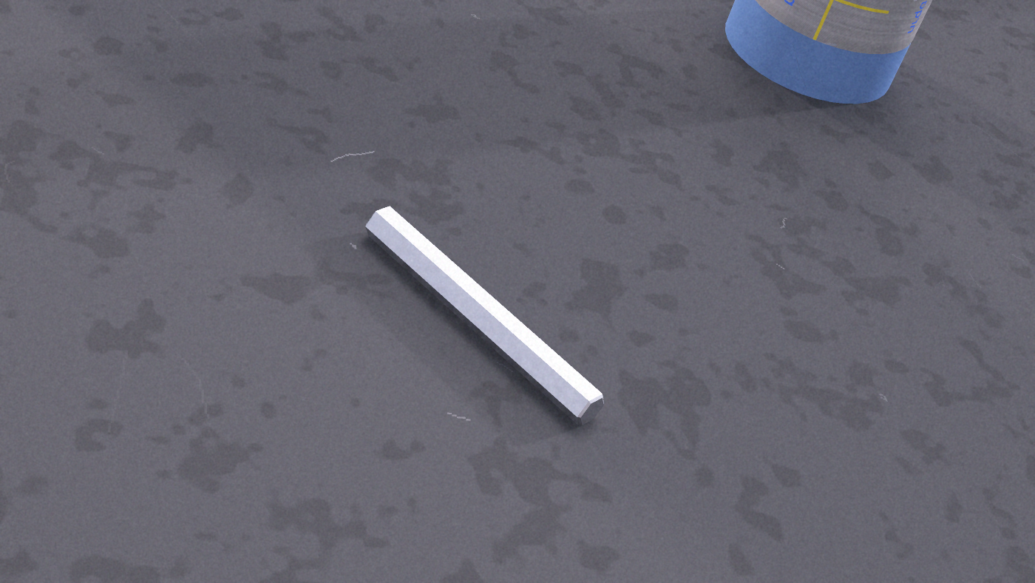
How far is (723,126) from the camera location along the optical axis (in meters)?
0.378

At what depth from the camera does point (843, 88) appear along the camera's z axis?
39.9 cm

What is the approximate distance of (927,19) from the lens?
0.454m

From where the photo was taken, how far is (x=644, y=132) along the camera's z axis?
1.202 ft

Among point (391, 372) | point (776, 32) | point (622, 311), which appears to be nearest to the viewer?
point (391, 372)

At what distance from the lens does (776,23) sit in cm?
39.5

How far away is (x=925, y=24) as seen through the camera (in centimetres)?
45.2

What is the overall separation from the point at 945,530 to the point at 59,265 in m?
0.165

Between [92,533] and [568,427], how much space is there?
86mm

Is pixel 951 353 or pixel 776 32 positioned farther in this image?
pixel 776 32

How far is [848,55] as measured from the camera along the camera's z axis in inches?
15.47

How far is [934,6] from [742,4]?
86 millimetres

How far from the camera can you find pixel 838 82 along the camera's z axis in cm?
39.8

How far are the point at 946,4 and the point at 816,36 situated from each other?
0.094m

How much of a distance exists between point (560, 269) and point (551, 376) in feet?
0.128

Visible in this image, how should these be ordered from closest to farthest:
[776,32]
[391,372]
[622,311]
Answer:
[391,372], [622,311], [776,32]

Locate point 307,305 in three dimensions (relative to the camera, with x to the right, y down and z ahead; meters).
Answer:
(-0.038, 0.003, 0.289)

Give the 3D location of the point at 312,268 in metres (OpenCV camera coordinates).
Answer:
(-0.038, -0.004, 0.298)

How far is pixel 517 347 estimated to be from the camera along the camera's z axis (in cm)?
28.8

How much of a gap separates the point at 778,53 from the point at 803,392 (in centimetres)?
11.9

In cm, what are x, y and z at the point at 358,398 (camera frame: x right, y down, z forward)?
(-2.7, 1.8, 27.5)

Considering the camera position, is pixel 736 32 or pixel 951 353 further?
pixel 736 32

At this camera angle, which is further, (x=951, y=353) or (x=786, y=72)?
(x=786, y=72)
